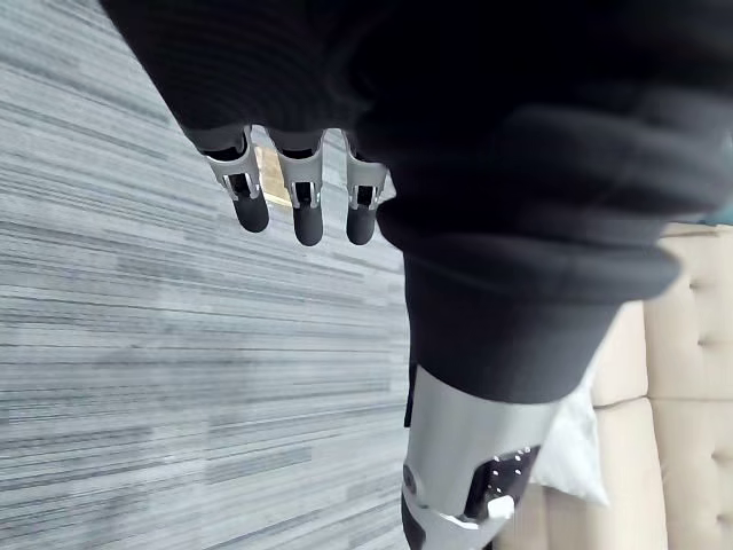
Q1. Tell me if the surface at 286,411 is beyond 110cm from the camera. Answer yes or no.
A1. No.

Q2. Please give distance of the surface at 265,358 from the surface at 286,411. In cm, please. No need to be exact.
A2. 11cm.

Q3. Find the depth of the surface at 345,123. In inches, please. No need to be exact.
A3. 3in.

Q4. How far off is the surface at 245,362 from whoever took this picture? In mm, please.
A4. 592mm.

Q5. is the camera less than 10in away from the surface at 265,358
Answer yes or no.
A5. No.

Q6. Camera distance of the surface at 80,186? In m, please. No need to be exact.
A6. 0.46m.

